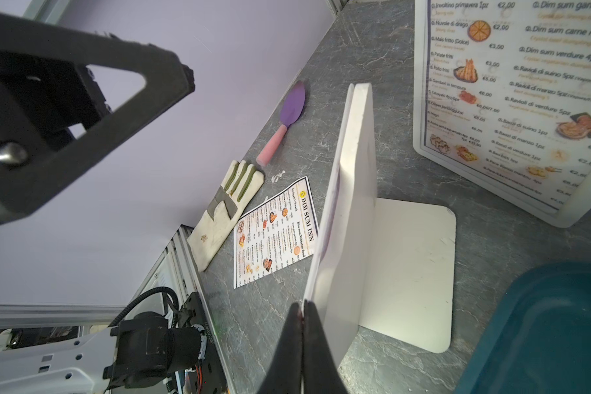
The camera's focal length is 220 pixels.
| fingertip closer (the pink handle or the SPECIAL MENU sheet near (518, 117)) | SPECIAL MENU sheet |
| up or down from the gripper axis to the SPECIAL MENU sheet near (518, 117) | up |
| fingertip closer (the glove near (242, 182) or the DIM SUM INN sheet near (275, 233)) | DIM SUM INN sheet |
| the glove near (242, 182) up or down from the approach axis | down |
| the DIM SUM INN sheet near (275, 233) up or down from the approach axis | down |
